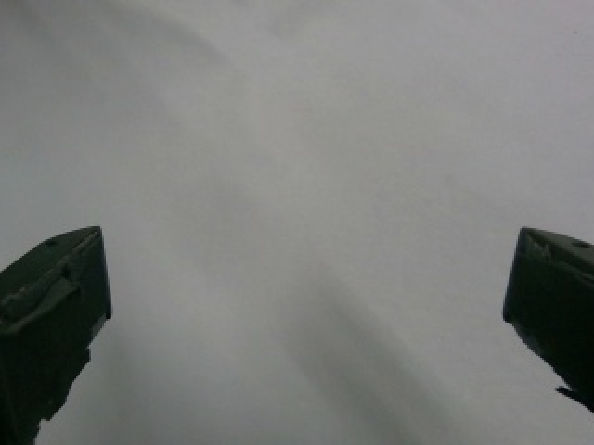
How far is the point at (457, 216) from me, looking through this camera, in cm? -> About 17.1 cm.
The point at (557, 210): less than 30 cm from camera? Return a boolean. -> True
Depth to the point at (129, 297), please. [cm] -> About 15.9 cm.
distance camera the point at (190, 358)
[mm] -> About 151 mm.
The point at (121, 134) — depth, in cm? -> About 18.9 cm.
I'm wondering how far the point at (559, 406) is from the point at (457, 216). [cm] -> About 7.5 cm.
